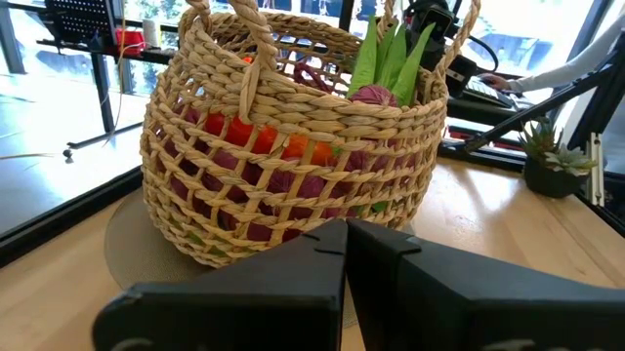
Query: Compute the depth of pixel (414, 154) in camera coordinates. Use centimetres.
Result: 25.1 centimetres
Query: Could you tell me how far apart the round gray mat at (124, 239) and pixel (260, 95) really are? Use centimetres.
Result: 23.5 centimetres
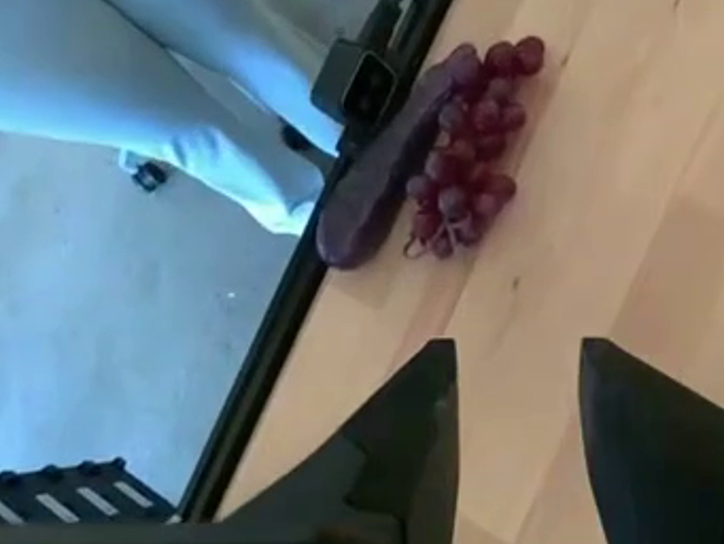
Query: Compute the depth of the dark purple eggplant at (381, 177) in camera coordinates. Use centimetres.
Result: 43.5 centimetres
Query: Could you tell me how far apart pixel (489, 413) and the dark purple eggplant at (381, 177) really are? Use centimetres.
Result: 16.1 centimetres
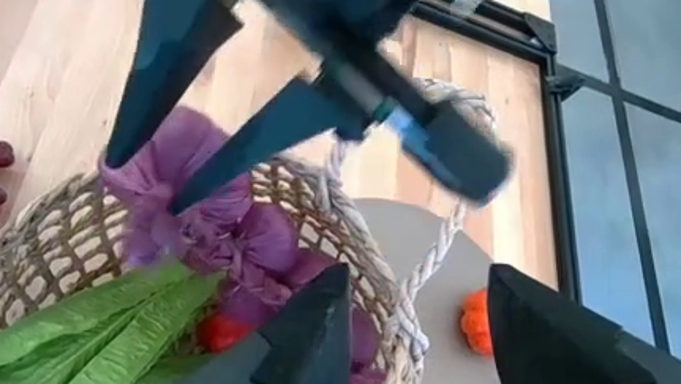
Query: Compute the depth of pixel (624, 51) in camera coordinates. Use centimetres.
Result: 236.4 centimetres
Query: Could you tell me how far apart pixel (474, 52) and pixel (640, 354) really are? Use centimetres.
Result: 75.6 centimetres
